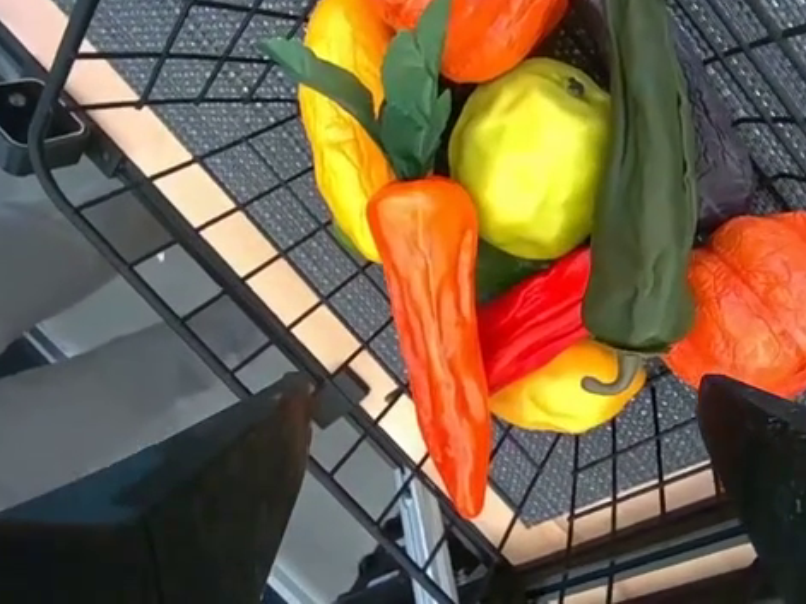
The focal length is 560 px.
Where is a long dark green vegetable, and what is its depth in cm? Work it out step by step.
Location: (639, 303)
Edges: (603, 189), (696, 194)
Size in the image = sqrt((696 - 603)^2 + (194 - 189)^2) = 93 px
Real size ≈ 2.9 cm
Depth = focal length * real size / size in the image = 560 * 2.9 / 93 = 17.5 cm
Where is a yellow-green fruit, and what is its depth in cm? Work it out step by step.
Location: (531, 130)
Edges: (505, 249), (550, 60)
Size in the image = sqrt((550 - 505)^2 + (249 - 60)^2) = 194 px
Real size ≈ 7.1 cm
Depth = focal length * real size / size in the image = 560 * 7.1 / 194 = 20.5 cm
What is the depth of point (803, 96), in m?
0.216
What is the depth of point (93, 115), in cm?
34.2
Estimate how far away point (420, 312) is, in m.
0.207
